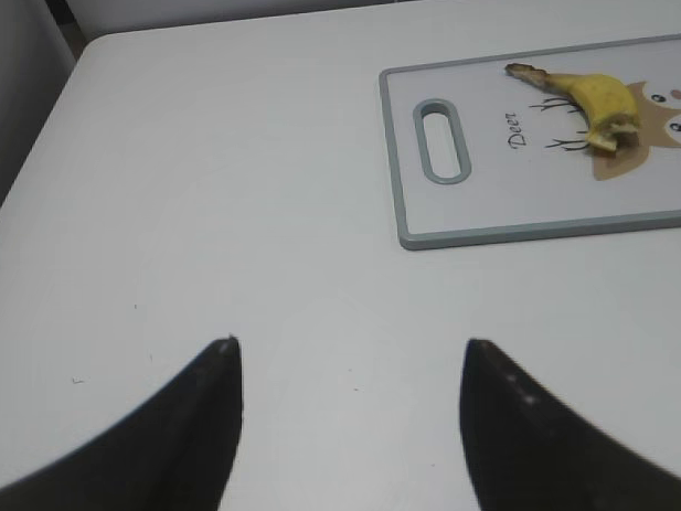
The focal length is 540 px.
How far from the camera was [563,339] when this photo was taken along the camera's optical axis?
1.180 ft

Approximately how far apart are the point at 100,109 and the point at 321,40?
0.255 m

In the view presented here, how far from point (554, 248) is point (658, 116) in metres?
0.174

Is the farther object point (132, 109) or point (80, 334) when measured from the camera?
point (132, 109)

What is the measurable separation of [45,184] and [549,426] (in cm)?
54.4

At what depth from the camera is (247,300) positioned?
41.1cm

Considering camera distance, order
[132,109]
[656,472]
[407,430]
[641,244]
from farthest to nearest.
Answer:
[132,109]
[641,244]
[407,430]
[656,472]

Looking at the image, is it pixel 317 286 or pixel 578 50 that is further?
pixel 578 50

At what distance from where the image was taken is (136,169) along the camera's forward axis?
51.8cm

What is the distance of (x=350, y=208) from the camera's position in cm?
45.3

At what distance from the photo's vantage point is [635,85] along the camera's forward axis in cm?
49.2

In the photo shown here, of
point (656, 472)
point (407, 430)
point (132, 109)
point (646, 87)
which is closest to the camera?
point (656, 472)

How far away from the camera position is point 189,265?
439 millimetres

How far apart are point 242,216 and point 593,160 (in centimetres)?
29.5

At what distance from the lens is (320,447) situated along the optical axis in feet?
1.112

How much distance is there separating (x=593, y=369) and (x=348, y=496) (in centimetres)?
17.0

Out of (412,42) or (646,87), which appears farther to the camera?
(412,42)

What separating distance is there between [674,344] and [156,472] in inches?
13.92

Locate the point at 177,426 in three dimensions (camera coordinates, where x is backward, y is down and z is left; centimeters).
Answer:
(-9.5, 3.0, 2.8)

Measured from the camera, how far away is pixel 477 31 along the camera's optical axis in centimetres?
58.0

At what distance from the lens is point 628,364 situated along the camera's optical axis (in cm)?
34.4

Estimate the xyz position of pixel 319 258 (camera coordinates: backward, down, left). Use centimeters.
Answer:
(-42.6, 0.3, 1.7)

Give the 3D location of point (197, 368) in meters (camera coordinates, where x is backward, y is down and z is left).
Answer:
(-0.106, 0.022, 0.028)
